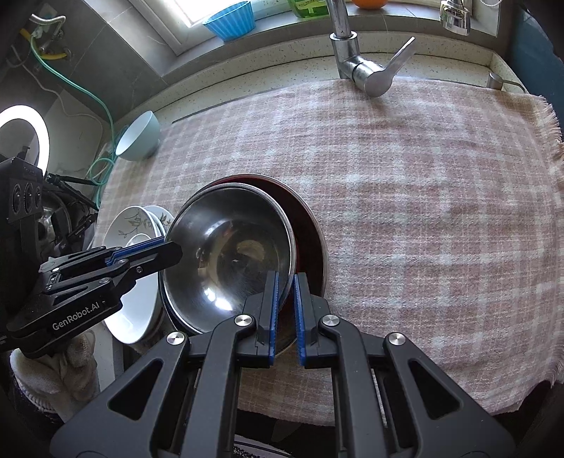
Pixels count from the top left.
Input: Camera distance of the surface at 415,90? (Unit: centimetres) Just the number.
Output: 21
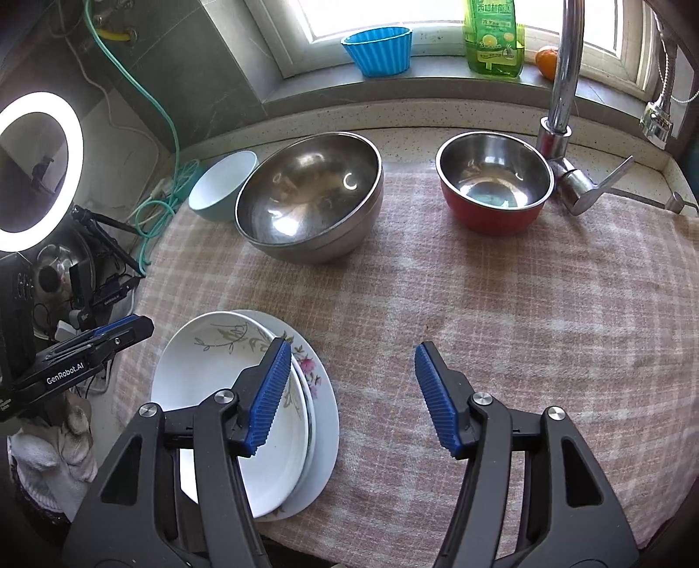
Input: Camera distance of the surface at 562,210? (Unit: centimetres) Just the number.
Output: 22
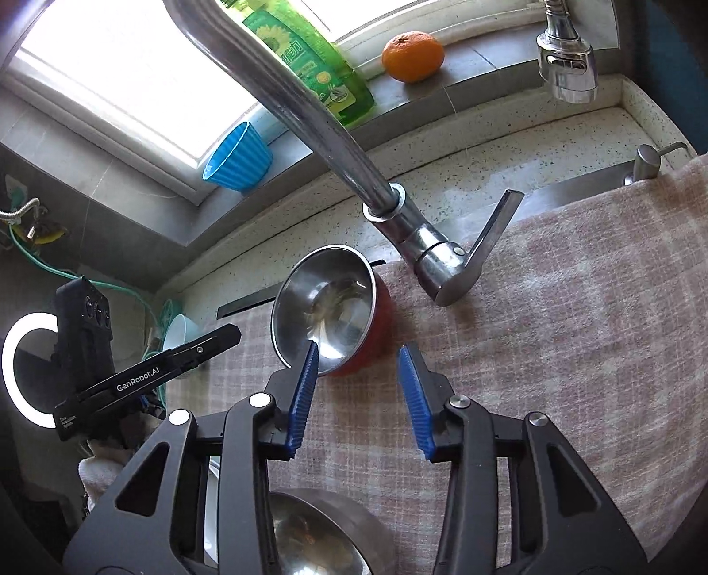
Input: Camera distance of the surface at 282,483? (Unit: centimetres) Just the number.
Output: 23
